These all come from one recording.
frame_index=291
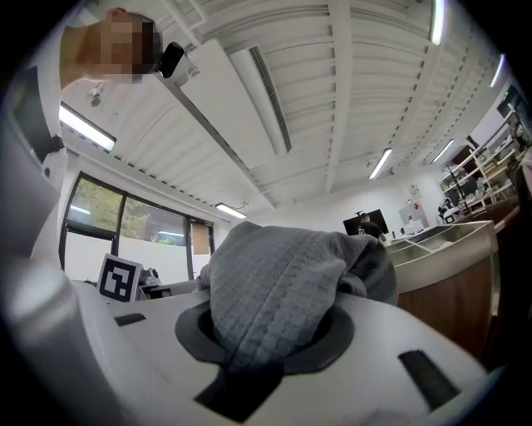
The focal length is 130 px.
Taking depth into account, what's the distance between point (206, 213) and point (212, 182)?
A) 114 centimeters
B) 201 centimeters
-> A)
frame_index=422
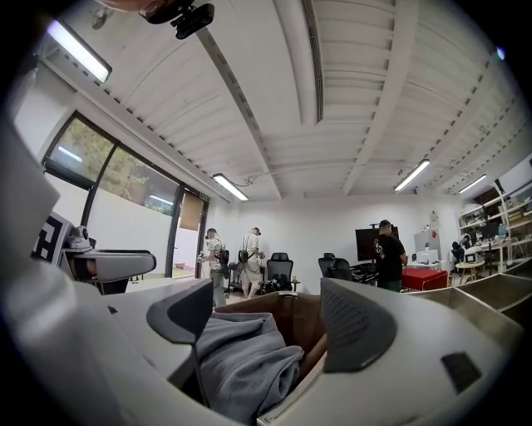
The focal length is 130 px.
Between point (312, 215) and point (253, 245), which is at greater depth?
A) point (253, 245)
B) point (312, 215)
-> B)
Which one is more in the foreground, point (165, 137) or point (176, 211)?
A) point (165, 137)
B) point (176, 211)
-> A)
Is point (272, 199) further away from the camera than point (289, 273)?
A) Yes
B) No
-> A)
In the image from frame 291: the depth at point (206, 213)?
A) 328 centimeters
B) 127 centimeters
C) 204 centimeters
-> A)
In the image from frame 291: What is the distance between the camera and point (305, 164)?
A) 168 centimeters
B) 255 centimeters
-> B)
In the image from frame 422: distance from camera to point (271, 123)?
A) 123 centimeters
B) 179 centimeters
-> A)
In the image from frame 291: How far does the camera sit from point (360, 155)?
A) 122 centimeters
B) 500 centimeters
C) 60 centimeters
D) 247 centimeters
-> D)
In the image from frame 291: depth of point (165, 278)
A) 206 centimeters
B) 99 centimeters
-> A)
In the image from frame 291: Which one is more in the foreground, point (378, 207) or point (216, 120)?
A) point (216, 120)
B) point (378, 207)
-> A)
